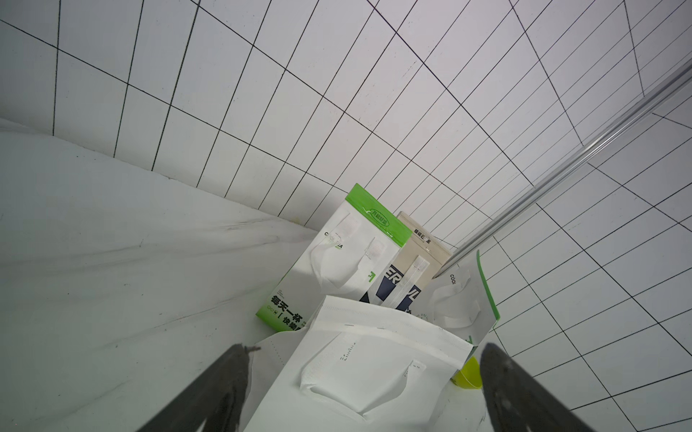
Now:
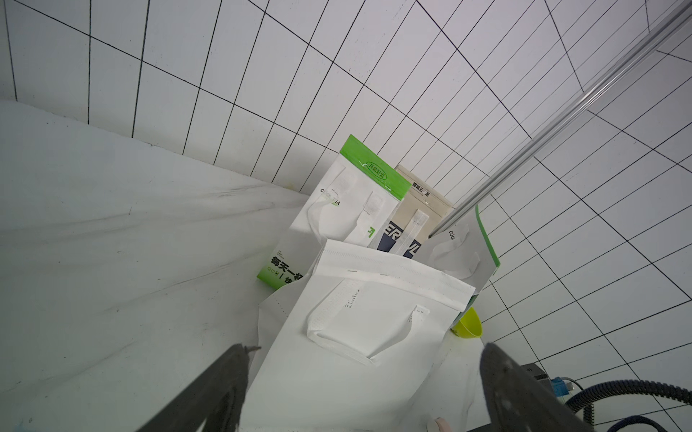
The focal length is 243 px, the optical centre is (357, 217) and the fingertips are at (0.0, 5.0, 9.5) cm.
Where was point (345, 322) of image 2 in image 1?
[340, 375]
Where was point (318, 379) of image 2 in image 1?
out of view
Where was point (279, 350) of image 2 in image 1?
[272, 402]
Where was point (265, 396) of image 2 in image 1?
out of view
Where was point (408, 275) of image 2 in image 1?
[406, 329]
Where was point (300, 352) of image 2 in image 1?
[292, 406]
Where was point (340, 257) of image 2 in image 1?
[338, 312]
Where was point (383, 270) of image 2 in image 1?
[380, 324]
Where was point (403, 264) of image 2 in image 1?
[400, 318]
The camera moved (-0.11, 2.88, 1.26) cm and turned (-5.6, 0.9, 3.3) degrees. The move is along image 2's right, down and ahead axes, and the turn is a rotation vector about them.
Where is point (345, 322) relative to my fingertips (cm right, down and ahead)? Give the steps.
Same point in image 1: (340, 375)
Lens distortion: small, but non-square pixels can throw off triangulation
Depth: about 27.3 cm
Right of the camera: about -1.3 cm
Down from the camera: about 11.0 cm
From the fingertips = (right, down, depth) - fingertips = (-1.3, 11.0, 27.3) - (0.0, 5.0, 9.5) = (-1.3, 6.0, 17.8) cm
Between the fingers? no
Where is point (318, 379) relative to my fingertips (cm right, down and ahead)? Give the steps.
Same point in image 1: out of view, so can't triangulate
Depth: about 28.7 cm
Right of the camera: about -4.7 cm
Down from the camera: about 17.9 cm
From the fingertips = (right, down, depth) - fingertips = (-4.7, 17.9, 28.7) - (0.0, 5.0, 9.5) = (-4.7, 12.9, 19.2) cm
Between the fingers? no
